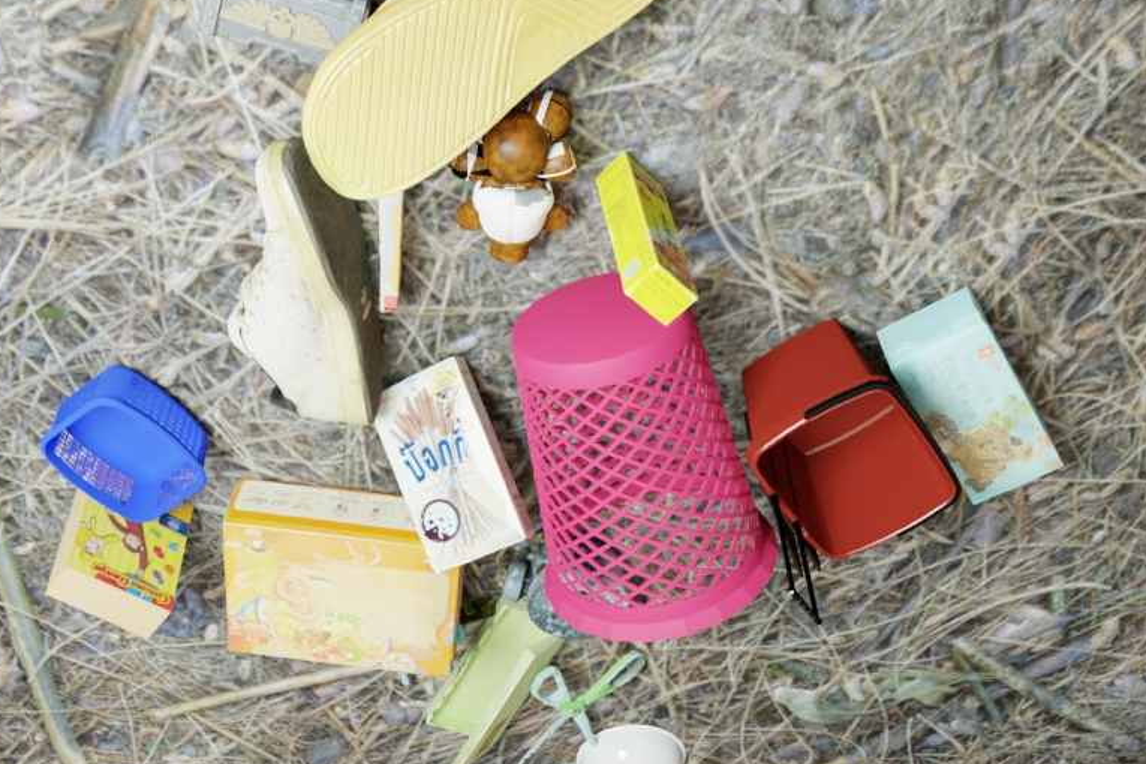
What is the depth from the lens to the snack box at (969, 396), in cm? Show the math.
Edge pixels: (918, 310), (1015, 488)
Real size across the line of sight ≈ 15.5 cm
Apparent size = √((1015 − 918)² + (488 − 310)²) = 203 px
Focal length ≈ 1370 px
Distance from the camera = focal length × real size ÷ apparent size = 1370 × 15.5 ÷ 203 = 104.6 cm
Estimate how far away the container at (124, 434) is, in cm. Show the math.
Edge pixels: (76, 390), (186, 500)
Real size across the line of sight ≈ 12.2 cm
Apparent size = √((186 − 76)² + (500 − 390)²) = 156 px
Distance from the camera = focal length × real size ÷ apparent size = 1370 × 12.2 ÷ 156 = 107.1 cm
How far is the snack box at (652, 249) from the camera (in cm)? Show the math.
Edge pixels: (617, 155), (670, 323)
Real size across the line of sight ≈ 11.6 cm
Apparent size = √((670 − 617)² + (323 − 155)²) = 176 px
Distance from the camera = focal length × real size ÷ apparent size = 1370 × 11.6 ÷ 176 = 90.3 cm
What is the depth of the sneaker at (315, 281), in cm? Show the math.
Edge pixels: (299, 137), (299, 414)
Real size across the line of sight ≈ 19.7 cm
Apparent size = 414 − 137 = 277 px
Distance from the camera = focal length × real size ÷ apparent size = 1370 × 19.7 ÷ 277 = 97.4 cm
